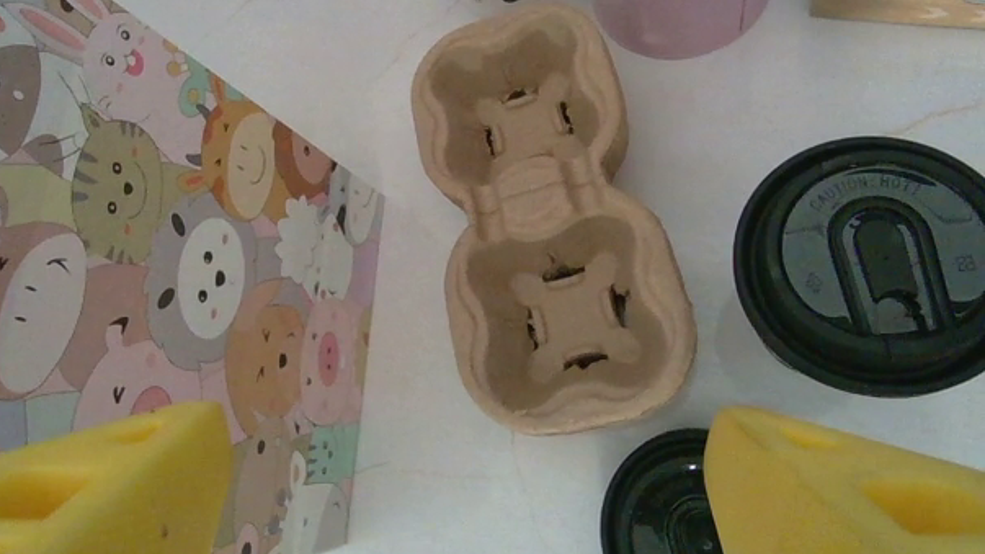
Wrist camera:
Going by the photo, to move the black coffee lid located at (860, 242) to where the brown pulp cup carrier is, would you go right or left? left
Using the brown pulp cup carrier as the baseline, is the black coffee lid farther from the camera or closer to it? closer
